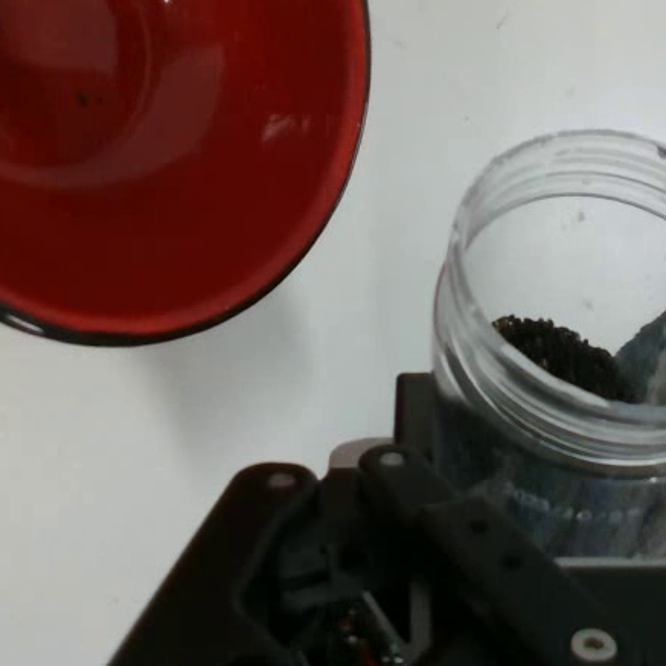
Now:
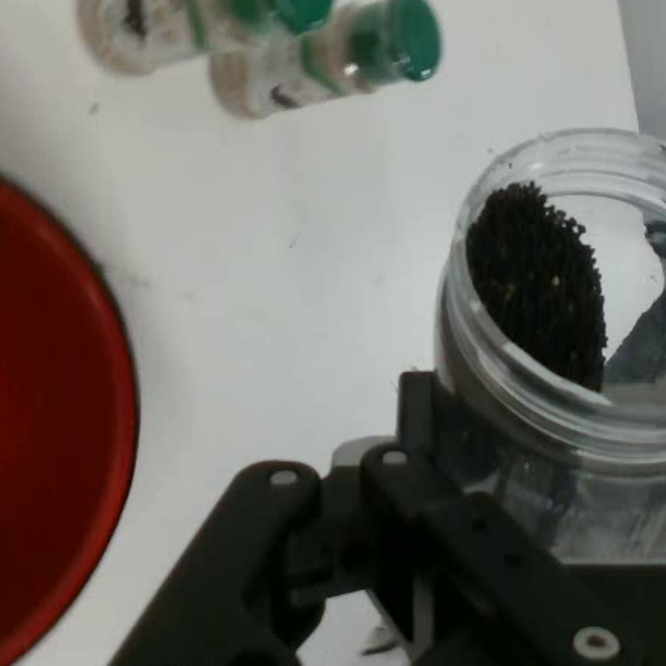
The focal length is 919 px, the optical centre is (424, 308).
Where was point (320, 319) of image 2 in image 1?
[510, 115]
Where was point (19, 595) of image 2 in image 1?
[226, 269]
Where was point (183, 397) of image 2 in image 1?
[375, 150]
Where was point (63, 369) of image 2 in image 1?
[298, 59]
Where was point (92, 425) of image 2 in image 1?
[317, 124]
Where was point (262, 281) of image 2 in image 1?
[468, 55]
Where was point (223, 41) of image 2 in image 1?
out of view
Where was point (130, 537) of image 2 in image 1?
[303, 273]
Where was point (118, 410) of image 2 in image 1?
[346, 113]
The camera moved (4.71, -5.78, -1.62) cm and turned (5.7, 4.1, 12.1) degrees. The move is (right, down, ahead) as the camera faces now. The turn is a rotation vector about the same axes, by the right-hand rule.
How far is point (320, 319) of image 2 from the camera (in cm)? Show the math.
In image 1: (510, 115)
Lens distortion: small
Corrected for the turn = (510, 115) rotated by (-5.7, -4.1, -12.1) degrees = (412, 202)
Disparity in y = 202 − 319 = -117 px
Pixels from centre = 202 − 308 = -106 px
Depth = (focal length × move down − pixels from centre × move ahead) / disparity = (919 × (-5.78) − (-106) × (-1.62)) / (-117) = (-5311.82 − 171.72) / (-117) = -5483.54 / (-117) = 46.9 cm
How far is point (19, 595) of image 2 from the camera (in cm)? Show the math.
In image 1: (226, 269)
Lens distortion: small
Corrected for the turn = (226, 269) rotated by (-5.7, -4.1, -12.1) degrees = (162, 410)
Disparity in y = 410 − 595 = -185 px
Pixels from centre = 410 − 308 = 102 px
Depth = (focal length × move down − pixels from centre × move ahead) / disparity = (919 × (-5.78) − 102 × (-1.62)) / (-185) = (-5311.82 − (-165.24)) / (-185) = -5146.58 / (-185) = 27.8 cm
